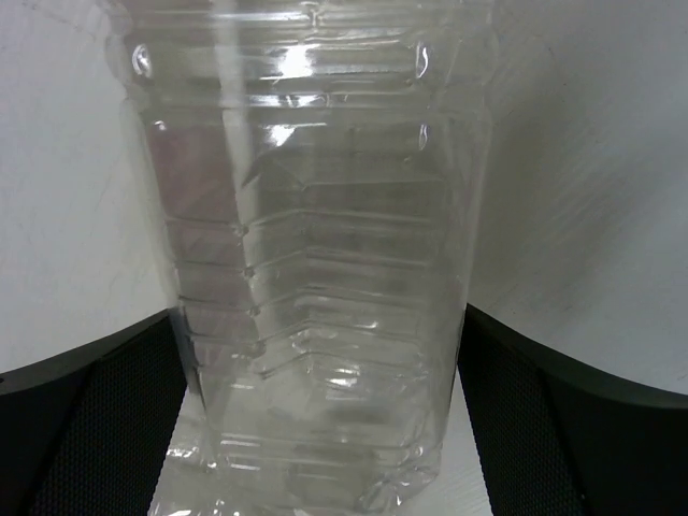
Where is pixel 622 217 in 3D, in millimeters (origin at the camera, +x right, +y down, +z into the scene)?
(102, -17, 153)

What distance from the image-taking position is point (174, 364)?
128mm

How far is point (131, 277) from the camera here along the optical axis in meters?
0.198

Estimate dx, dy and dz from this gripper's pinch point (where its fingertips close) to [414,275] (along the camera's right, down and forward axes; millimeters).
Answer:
(35, -12, 20)

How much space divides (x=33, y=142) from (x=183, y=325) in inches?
4.27

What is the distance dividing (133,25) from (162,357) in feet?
0.367

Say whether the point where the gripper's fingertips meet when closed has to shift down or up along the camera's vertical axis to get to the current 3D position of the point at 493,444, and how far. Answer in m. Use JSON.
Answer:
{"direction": "down", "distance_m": 0.031}

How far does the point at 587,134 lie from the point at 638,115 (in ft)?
0.051

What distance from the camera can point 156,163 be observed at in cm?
16.0

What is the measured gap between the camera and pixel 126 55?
0.482 feet

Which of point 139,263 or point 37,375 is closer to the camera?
point 37,375

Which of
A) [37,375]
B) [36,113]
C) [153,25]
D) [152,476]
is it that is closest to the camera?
[37,375]

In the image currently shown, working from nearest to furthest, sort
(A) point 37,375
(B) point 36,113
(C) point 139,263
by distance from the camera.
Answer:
(A) point 37,375, (B) point 36,113, (C) point 139,263

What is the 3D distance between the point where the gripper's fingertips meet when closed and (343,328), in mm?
37

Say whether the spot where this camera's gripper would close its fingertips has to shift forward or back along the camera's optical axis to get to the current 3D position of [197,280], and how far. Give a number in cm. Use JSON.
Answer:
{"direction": "forward", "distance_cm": 3.0}

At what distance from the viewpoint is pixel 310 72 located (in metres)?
0.138

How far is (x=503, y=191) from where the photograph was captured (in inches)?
6.07

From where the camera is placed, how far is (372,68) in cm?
13.5

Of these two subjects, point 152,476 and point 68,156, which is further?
point 68,156

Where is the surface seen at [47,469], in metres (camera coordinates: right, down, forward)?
(-0.053, 0.037, 0.075)

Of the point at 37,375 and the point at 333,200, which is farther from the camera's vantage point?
the point at 333,200

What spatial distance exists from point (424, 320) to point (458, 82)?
9.4cm

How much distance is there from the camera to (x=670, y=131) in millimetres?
137

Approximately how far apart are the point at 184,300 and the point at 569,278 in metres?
0.163

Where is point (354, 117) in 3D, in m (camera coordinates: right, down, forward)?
(0.003, -0.050, 0.143)

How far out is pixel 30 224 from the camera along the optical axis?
0.191 metres

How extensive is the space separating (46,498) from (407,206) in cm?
12.9
